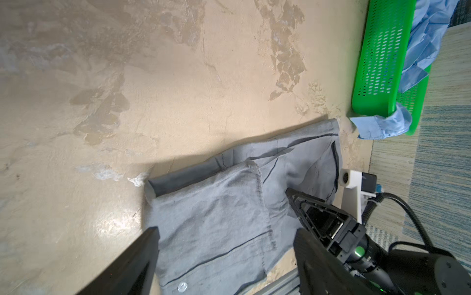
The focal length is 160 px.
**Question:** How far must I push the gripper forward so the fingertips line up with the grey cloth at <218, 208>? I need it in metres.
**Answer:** 0.109 metres.

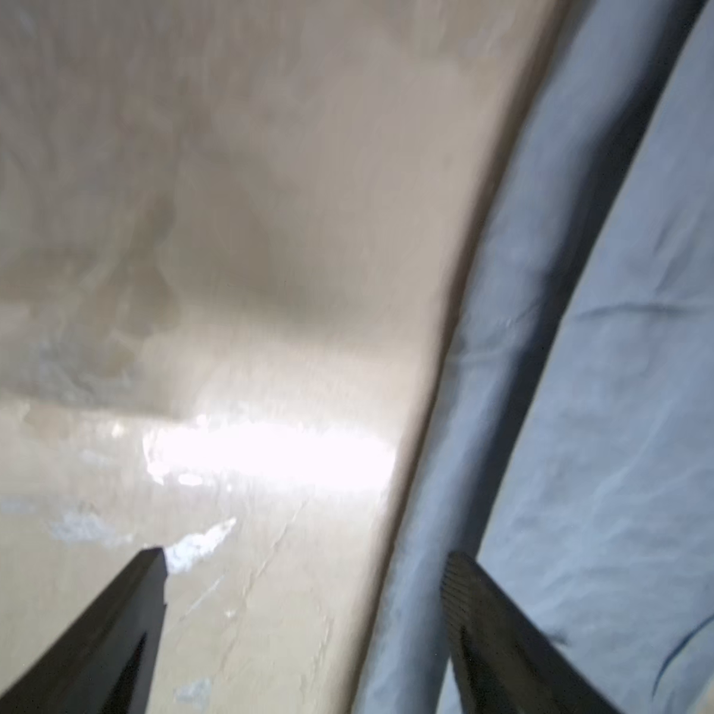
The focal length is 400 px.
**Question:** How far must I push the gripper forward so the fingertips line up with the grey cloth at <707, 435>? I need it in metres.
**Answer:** 0.066 metres.

